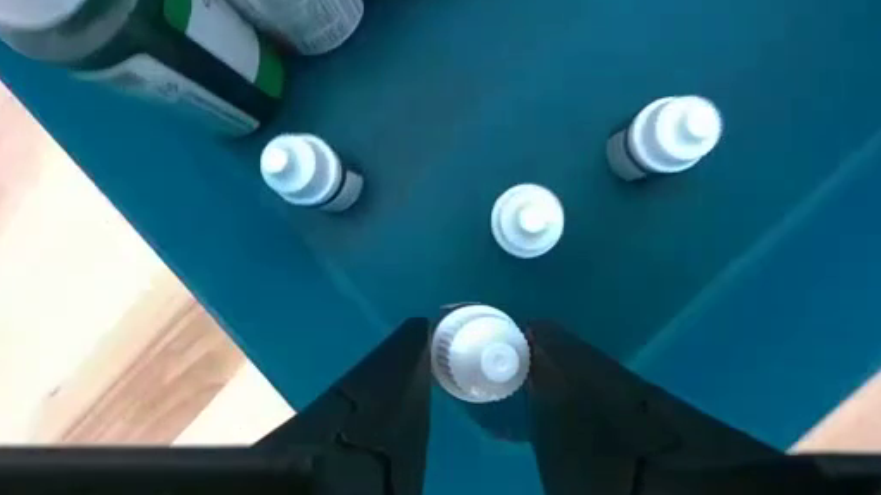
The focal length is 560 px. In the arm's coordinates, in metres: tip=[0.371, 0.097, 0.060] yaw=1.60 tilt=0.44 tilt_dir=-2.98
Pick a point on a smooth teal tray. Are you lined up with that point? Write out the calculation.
Smooth teal tray: at (840, 87)
Spot straight below the gripper: (481, 343)
Error right in the image ≈ 0.107 m
Error up in the image ≈ 0.069 m
Image right, in the arm's axes = (cos(yaw), sin(yaw)) = (cos(1.60), sin(1.60)) = (-0.029, 1.000)
Image up, in the arm's axes = (-sin(yaw), cos(yaw)) = (-1.000, -0.029)
Move = error right * image right + error up * image up = 0.107 * (-0.029, 1.000) + 0.069 * (-1.000, -0.029) = (-0.072, 0.105) m
Goal = tip + move = (0.371, 0.097) + (-0.072, 0.105) = (0.299, 0.202) m
Distance to move = sqrt((-0.072)^2 + 0.105^2) = 0.127 m
Lined up (within 0.02 m)? 0.127 >= 0.02, so no
